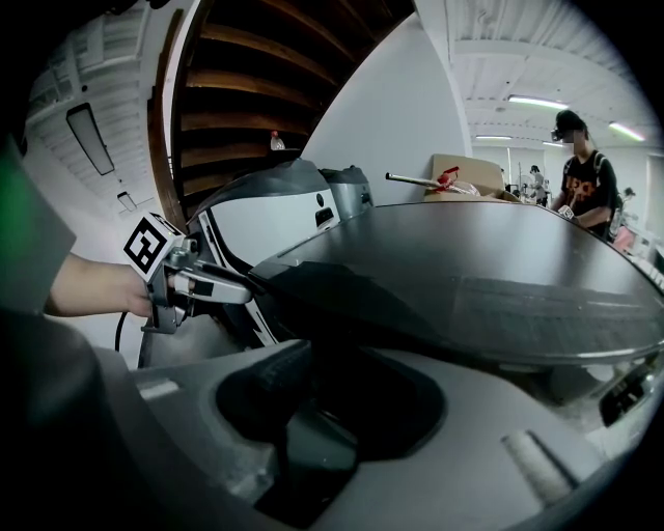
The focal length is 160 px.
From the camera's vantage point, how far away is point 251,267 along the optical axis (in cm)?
49.8

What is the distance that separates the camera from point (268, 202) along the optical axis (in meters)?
0.414

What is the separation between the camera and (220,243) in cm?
49.7

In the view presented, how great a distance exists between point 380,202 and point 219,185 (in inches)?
61.33

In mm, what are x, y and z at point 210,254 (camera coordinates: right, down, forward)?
(-514, -42, 562)

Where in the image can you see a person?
(581, 182)

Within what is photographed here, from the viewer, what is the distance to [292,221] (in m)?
0.467

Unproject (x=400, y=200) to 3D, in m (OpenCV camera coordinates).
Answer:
(0.655, -0.606, 1.353)

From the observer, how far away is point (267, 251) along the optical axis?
1.516 ft

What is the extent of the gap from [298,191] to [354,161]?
1231 millimetres

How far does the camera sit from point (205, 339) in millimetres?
1318

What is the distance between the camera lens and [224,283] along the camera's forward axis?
181 mm

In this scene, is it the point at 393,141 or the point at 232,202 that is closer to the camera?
the point at 232,202

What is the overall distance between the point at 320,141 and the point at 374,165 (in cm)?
64.0

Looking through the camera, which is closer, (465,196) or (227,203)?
(227,203)

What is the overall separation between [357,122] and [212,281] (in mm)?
1704

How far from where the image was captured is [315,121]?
49.89 inches

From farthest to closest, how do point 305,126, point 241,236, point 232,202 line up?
point 305,126 → point 241,236 → point 232,202
